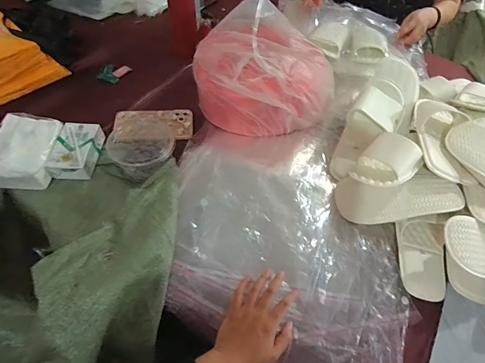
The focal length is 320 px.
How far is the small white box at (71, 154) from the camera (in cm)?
61.7
